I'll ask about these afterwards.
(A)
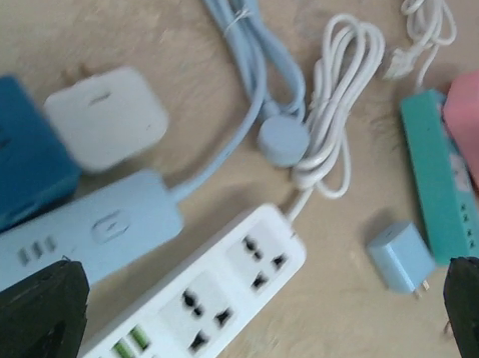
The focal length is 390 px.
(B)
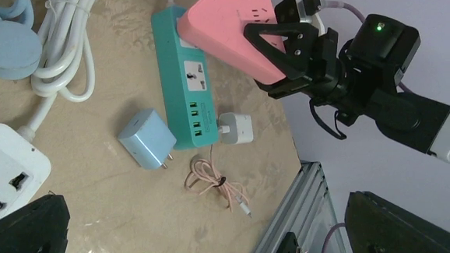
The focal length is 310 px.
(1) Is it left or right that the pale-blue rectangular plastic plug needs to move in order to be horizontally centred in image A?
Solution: Left
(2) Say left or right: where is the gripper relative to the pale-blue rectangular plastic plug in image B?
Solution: Right
